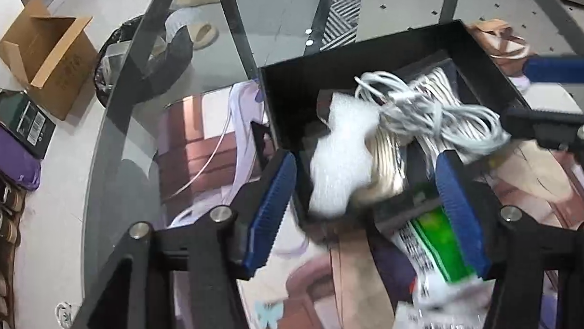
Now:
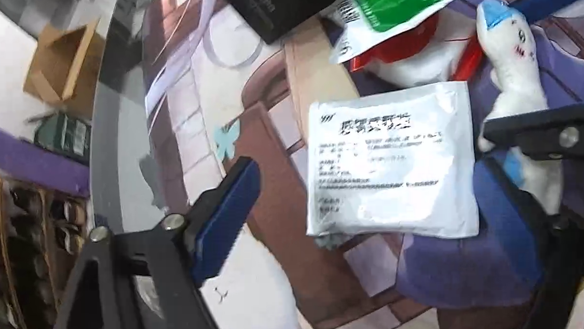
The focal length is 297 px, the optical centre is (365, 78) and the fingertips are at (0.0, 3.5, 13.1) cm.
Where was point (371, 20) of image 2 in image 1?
[444, 274]
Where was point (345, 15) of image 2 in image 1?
[412, 250]
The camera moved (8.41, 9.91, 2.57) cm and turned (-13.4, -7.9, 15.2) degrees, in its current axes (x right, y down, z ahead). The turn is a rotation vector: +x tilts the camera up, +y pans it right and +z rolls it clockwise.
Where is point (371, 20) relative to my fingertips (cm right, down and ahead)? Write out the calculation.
Same point in image 1: (444, 274)
Lens distortion: too large to triangulate
Estimated depth ≈ 14.0 cm
Right of the camera = (x - centre x) * depth / focal length = (371 - 365) * 14.0 / 297 = 0.3 cm
Down from the camera = (y - centre y) * depth / focal length = (20 - 78) * 14.0 / 297 = -2.7 cm
Offset = (right, down, depth) - fingertips = (0.3, -2.7, 14.0) - (0.0, 3.5, 13.1) = (0.3, -6.2, 0.9) cm
Between the fingers? no
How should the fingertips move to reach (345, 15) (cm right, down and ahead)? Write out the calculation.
Same point in image 1: (412, 250)
Lens distortion: too large to triangulate
Estimated depth ≈ 15.0 cm
Right of the camera = (x - centre x) * depth / focal length = (345 - 365) * 15.0 / 297 = -1.0 cm
Down from the camera = (y - centre y) * depth / focal length = (15 - 78) * 15.0 / 297 = -3.2 cm
Offset = (right, down, depth) - fingertips = (-1.0, -3.2, 15.0) - (0.0, 3.5, 13.1) = (-1.0, -6.7, 1.9) cm
Between the fingers? no
